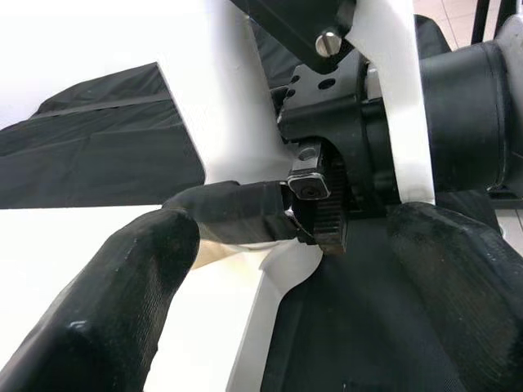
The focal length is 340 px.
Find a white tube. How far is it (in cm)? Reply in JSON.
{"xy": [213, 71], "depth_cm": 10.7}
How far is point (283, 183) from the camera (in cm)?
10.8
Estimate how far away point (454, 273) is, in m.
0.067
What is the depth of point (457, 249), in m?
0.067
